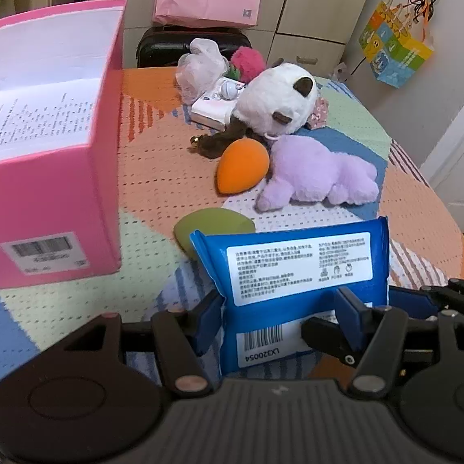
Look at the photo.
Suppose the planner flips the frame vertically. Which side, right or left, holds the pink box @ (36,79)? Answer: Left.
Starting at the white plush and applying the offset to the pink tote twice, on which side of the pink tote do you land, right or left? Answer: Left.
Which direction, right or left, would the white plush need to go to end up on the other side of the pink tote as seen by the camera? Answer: Left.
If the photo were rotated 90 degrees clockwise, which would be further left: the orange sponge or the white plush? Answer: The orange sponge.
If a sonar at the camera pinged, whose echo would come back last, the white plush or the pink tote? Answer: The pink tote.
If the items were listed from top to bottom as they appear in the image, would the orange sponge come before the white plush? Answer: No.
